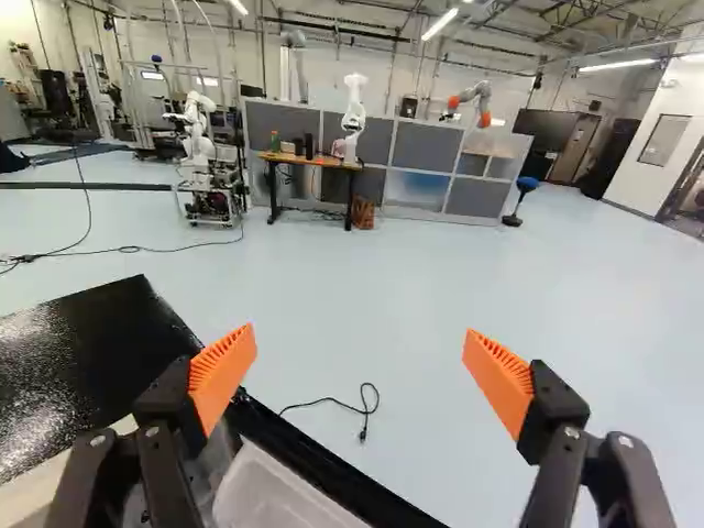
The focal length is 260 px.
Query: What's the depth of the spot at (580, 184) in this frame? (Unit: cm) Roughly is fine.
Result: 776 centimeters
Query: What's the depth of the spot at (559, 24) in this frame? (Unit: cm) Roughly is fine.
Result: 635 centimeters
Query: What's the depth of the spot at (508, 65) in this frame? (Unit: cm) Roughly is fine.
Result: 707 centimeters
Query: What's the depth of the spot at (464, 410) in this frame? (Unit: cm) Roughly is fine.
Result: 129 centimeters
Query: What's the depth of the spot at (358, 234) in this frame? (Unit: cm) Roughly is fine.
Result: 303 centimeters
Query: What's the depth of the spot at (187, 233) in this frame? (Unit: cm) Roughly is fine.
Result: 252 centimeters
